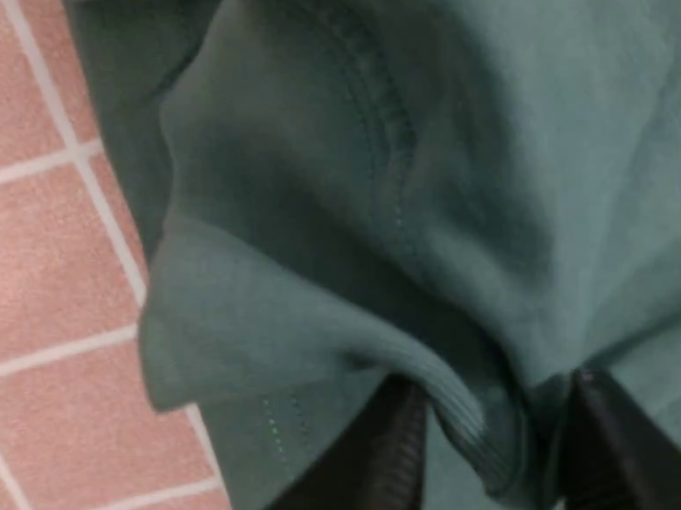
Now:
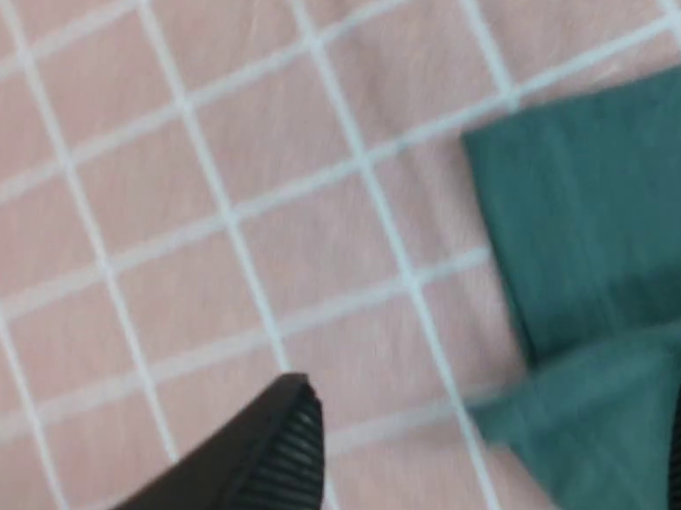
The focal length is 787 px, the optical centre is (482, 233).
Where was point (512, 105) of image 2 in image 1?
out of view
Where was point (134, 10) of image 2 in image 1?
out of view
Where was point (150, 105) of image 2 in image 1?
out of view
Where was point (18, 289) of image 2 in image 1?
out of view
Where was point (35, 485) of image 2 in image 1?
out of view
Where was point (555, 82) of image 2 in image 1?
out of view
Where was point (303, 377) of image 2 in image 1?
on the gripper
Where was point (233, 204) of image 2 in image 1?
out of view
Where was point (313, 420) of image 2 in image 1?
on the gripper
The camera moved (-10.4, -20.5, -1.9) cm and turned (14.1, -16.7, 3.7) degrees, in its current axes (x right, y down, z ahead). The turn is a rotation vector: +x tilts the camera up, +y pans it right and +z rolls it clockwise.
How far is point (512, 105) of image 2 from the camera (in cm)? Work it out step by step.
Match in image 1: out of view, so can't triangulate
Estimated depth ≈ 20.2 cm
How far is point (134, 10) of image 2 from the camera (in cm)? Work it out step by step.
Match in image 1: out of view, so can't triangulate
Estimated depth ≈ 23.5 cm
